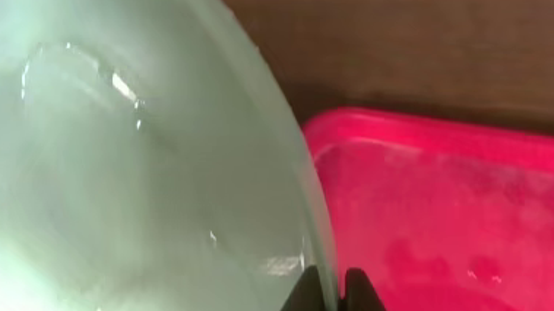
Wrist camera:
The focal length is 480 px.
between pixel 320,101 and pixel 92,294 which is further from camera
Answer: pixel 320,101
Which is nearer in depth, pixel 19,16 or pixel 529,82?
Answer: pixel 19,16
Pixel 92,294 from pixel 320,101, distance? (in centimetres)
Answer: 17.9
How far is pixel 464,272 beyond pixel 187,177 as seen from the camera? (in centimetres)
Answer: 10.4
